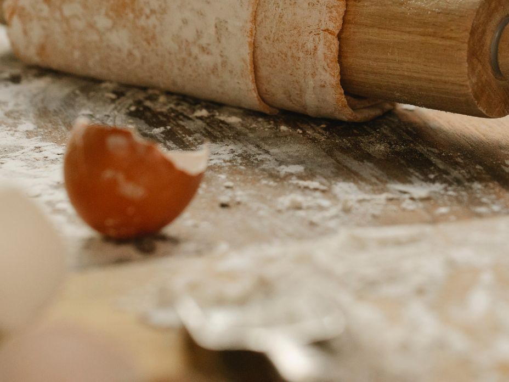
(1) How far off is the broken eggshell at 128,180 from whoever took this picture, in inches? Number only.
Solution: 16.9
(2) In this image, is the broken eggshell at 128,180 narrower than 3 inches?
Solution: Yes.
